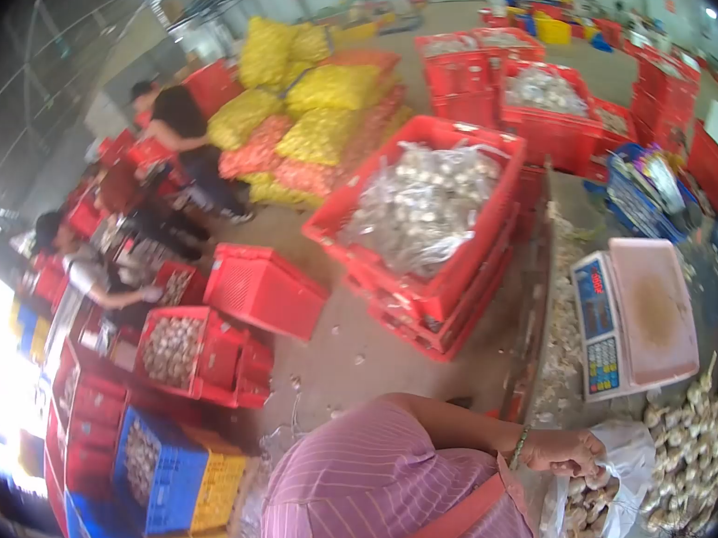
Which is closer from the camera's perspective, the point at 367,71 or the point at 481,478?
the point at 481,478

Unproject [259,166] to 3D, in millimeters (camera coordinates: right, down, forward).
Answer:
(-688, -708, 1800)

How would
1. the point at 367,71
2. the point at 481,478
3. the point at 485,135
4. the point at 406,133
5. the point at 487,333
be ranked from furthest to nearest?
the point at 367,71
the point at 487,333
the point at 406,133
the point at 485,135
the point at 481,478

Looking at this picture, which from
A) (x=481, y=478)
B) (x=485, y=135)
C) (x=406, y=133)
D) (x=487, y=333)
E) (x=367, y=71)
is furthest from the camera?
(x=367, y=71)

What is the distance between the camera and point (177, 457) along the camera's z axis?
33.61 inches

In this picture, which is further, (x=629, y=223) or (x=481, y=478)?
(x=629, y=223)

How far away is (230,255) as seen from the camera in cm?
137.8

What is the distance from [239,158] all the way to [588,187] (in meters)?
2.026

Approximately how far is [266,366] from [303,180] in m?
1.205

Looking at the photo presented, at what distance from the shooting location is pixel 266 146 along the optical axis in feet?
5.767

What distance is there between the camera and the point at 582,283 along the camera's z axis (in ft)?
1.703

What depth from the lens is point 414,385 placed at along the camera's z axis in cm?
126.7

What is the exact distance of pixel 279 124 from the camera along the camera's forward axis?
175.8cm

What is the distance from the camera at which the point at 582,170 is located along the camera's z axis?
2.934 ft

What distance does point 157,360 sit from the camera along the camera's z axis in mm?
1251

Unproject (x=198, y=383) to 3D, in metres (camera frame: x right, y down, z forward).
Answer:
(-0.711, 0.503, 1.041)

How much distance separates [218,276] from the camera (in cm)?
138.2

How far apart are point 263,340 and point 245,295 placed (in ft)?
1.650

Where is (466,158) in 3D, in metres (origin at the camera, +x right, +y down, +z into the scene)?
(0.332, -0.342, 0.791)

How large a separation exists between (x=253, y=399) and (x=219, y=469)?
0.473 meters

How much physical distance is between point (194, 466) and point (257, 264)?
41.05 inches

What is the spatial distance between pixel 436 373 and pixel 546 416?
2.688 ft

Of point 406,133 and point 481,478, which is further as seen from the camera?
point 406,133
